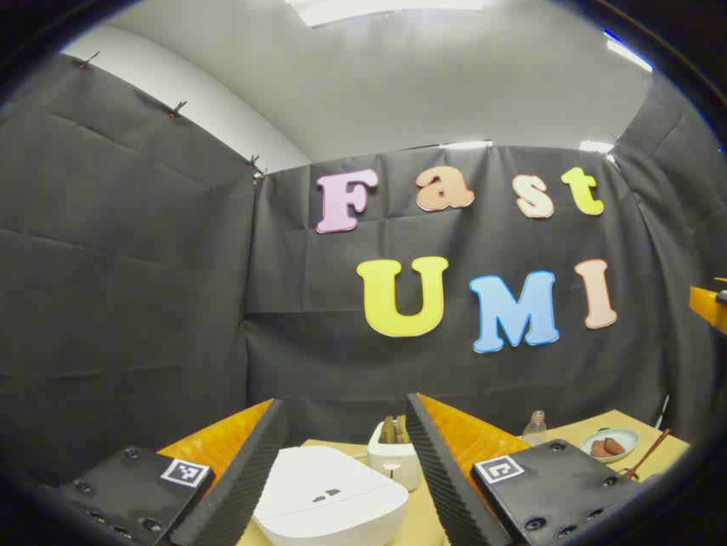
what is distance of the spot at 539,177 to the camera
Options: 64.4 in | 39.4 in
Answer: 39.4 in
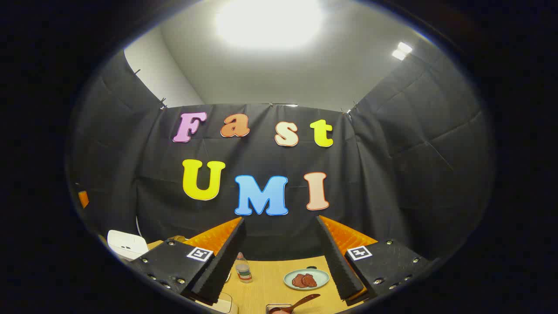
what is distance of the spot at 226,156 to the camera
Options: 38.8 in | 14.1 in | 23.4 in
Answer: 38.8 in
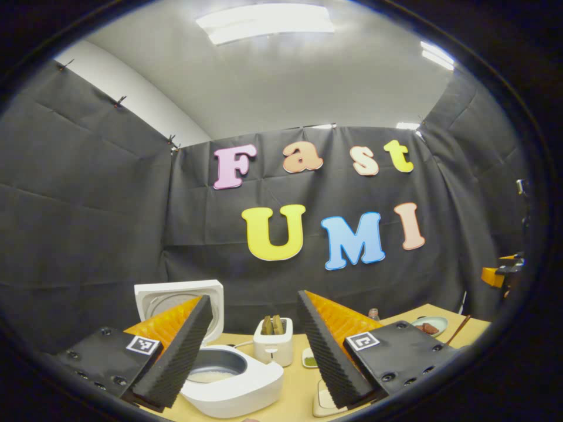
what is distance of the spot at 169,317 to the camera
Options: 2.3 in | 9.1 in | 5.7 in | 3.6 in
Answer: 3.6 in
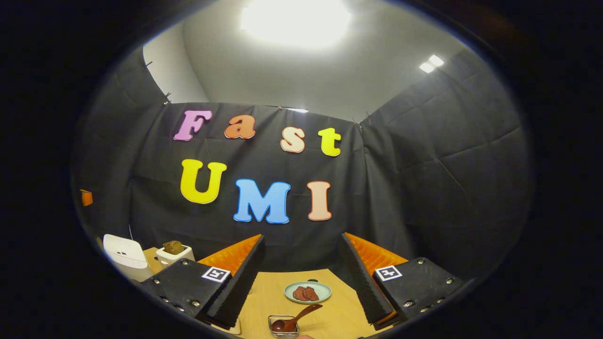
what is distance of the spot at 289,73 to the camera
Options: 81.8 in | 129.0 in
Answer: 81.8 in
